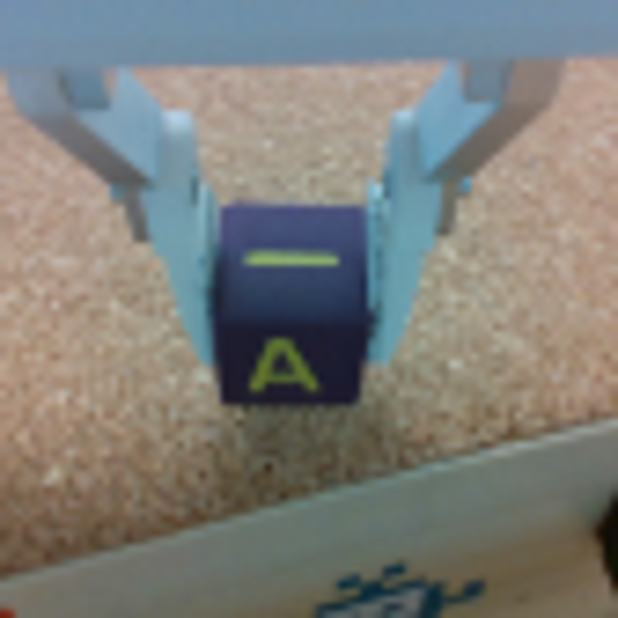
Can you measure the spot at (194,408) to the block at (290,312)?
roughly 2.3 inches
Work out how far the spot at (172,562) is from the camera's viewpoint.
roughly 8.3 inches
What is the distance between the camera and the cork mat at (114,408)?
roughly 8.9 inches
